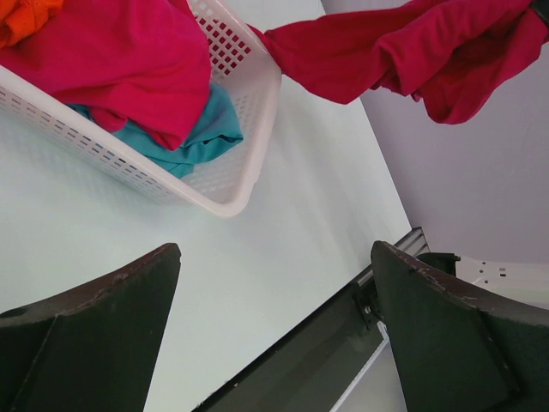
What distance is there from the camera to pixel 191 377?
0.353 meters

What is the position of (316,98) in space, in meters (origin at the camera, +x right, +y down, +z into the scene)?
(0.081, -0.232, 0.704)

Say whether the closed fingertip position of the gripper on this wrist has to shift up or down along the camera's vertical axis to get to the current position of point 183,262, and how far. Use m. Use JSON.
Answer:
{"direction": "down", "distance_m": 0.043}

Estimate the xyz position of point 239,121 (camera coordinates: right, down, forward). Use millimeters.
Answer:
(-48, -111, 424)

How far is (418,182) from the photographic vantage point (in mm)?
877

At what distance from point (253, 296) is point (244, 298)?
0.014 meters

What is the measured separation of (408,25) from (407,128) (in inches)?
21.29

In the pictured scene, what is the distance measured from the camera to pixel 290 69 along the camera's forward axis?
0.435 meters

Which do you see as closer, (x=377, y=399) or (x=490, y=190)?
(x=377, y=399)

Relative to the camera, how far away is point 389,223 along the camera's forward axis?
2.579 ft

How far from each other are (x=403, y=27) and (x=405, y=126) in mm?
541

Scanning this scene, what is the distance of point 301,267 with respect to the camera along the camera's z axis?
20.71 inches

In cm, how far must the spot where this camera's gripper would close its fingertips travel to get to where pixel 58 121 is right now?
20.5

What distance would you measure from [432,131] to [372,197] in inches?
9.69

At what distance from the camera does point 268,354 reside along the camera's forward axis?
435 mm

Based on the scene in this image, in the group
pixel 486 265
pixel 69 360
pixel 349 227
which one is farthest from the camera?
pixel 349 227

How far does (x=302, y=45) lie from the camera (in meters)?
0.418

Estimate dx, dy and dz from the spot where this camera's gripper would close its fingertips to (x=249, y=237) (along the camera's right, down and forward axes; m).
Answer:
(-0.037, 0.022, 0.316)

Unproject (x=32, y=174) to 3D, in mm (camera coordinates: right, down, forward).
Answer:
(-223, -31, 301)

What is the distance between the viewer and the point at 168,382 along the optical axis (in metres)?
0.335

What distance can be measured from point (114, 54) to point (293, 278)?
1.192 feet

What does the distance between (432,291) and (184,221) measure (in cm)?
34.4

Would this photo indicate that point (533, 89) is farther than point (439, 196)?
No

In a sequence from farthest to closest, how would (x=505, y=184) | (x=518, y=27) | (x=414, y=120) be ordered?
1. (x=414, y=120)
2. (x=505, y=184)
3. (x=518, y=27)

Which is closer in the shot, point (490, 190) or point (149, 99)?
point (149, 99)

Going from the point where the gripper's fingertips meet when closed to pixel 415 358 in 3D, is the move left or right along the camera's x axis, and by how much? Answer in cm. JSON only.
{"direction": "right", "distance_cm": 4.4}

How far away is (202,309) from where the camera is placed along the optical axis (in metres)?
0.385
